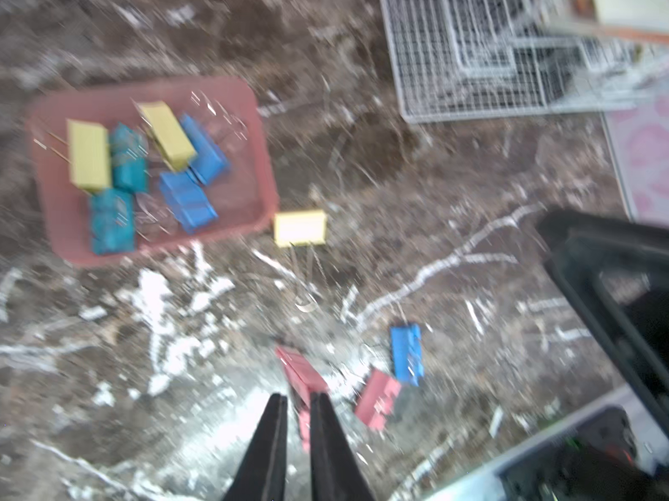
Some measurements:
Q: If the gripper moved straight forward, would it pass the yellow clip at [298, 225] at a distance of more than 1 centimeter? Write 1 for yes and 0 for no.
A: 1
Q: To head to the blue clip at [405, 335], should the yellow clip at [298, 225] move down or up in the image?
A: down
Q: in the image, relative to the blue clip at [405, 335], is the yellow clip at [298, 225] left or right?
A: left
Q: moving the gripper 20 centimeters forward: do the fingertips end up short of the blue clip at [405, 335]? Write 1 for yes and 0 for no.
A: 0
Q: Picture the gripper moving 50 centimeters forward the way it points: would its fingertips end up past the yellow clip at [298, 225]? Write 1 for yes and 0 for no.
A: 1
